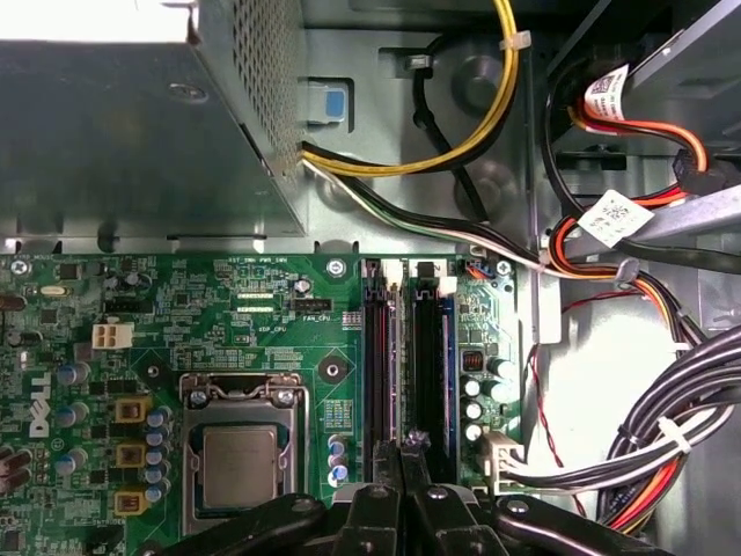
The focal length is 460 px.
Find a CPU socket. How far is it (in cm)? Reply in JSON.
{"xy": [246, 423], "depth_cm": 18.8}
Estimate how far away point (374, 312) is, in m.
0.195
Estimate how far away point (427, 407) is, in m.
0.185
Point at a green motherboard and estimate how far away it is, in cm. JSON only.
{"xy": [181, 390], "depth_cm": 19.0}
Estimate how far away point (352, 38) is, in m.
0.216
